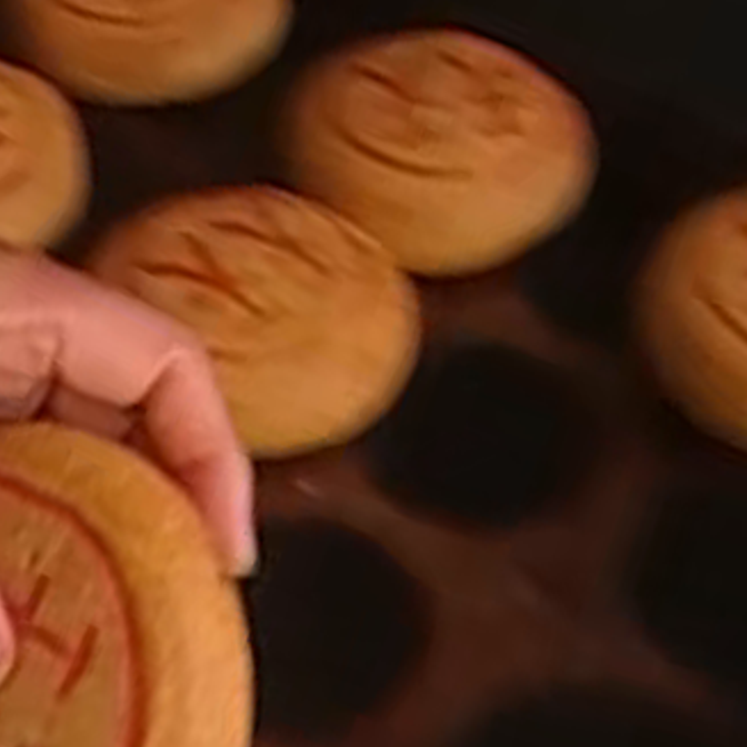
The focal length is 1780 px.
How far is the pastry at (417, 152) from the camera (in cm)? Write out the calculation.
Edges: (278, 148), (595, 148)
Actual size ≈ 11.0 cm
Size in the image = 595 - 278 = 317 px
Distance = focal length × actual size / size in the image = 1780 × 11.0 / 317 = 61.8 cm
